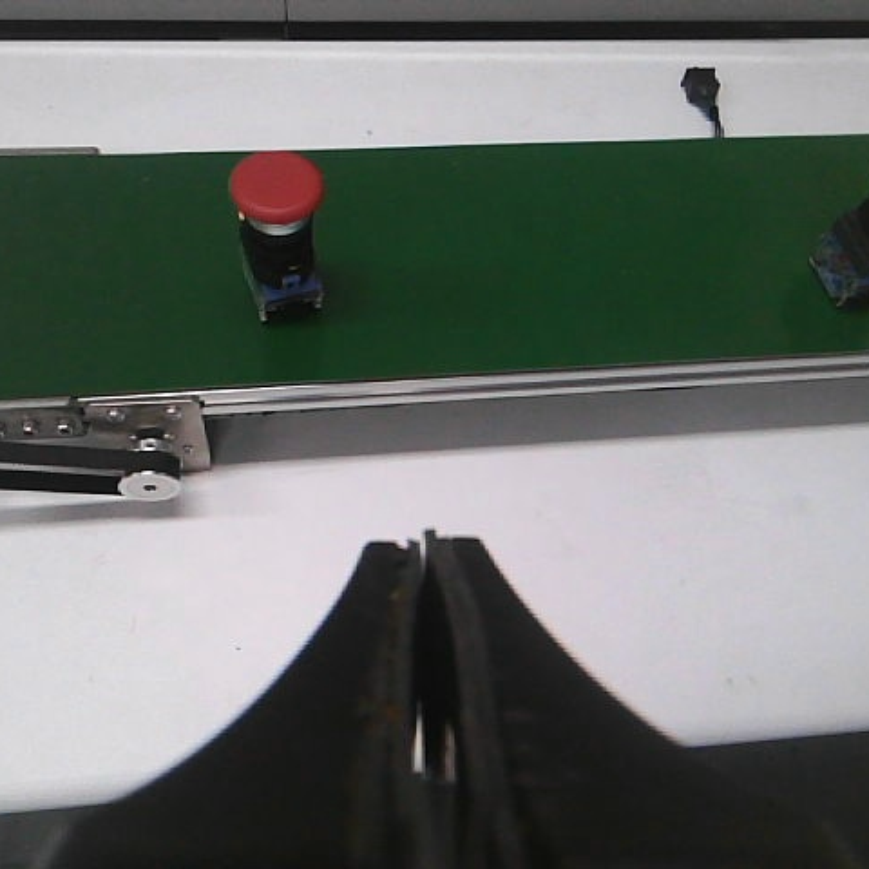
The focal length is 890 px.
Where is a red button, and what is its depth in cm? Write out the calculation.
Position in the image: (277, 185)
Edges: (230, 188), (323, 188)
Span in pixels = 323 - 230 = 93 px
Actual span ≈ 3.6 cm
Depth = focal length × actual span / span in pixels = 890 × 3.6 / 93 = 34.5 cm
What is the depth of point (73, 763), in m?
0.372
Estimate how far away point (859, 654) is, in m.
0.420
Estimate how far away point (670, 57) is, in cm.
63.9
